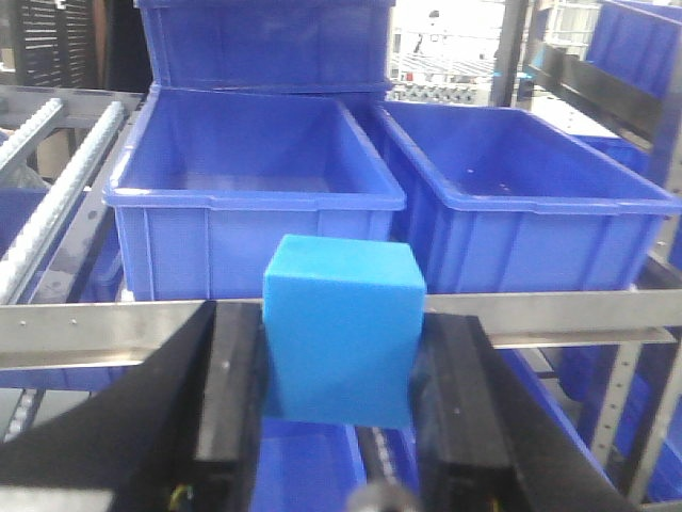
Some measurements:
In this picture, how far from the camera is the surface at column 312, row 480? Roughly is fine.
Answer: 1047mm.
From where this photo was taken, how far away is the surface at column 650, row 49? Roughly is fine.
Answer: 1070mm.
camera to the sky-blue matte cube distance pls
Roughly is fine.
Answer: 105mm.
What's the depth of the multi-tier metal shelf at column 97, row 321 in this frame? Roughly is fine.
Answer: 635mm.
